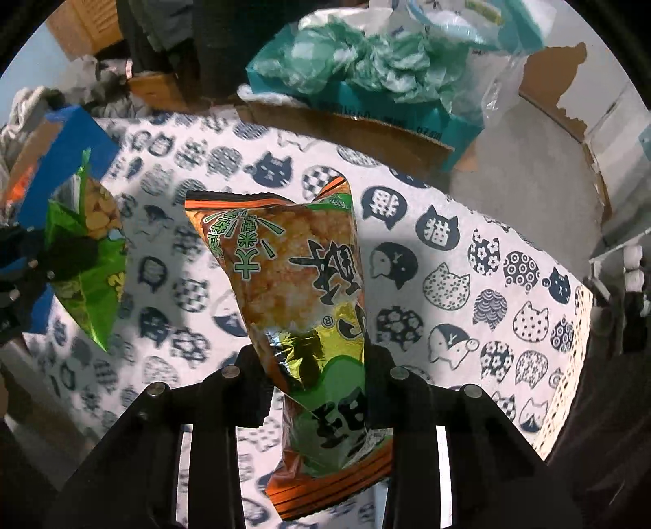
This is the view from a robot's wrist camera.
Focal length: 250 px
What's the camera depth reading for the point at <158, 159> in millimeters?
roughly 233mm

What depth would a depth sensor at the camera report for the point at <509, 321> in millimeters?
roughly 176mm

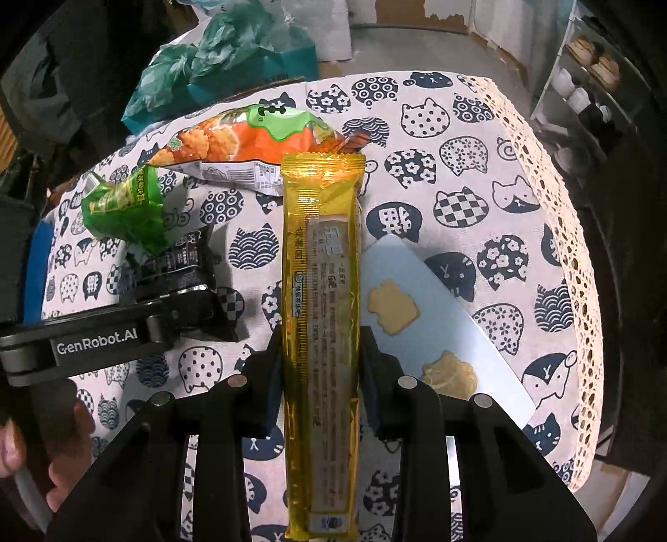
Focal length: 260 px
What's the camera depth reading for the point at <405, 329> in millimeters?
roughly 142mm

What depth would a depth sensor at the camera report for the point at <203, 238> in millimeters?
roughly 164mm

